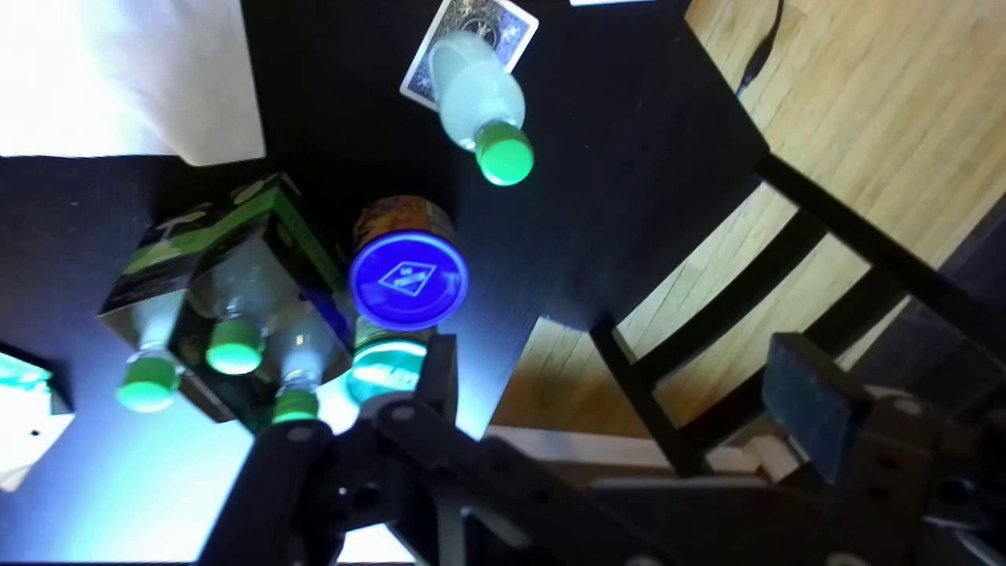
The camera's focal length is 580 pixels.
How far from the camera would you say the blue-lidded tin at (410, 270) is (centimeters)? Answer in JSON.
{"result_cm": 41.9}
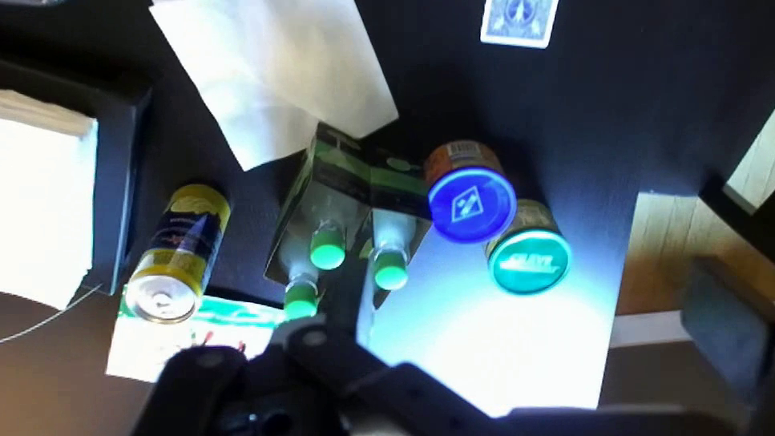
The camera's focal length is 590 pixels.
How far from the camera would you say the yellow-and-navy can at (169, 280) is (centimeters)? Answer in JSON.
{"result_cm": 45.8}
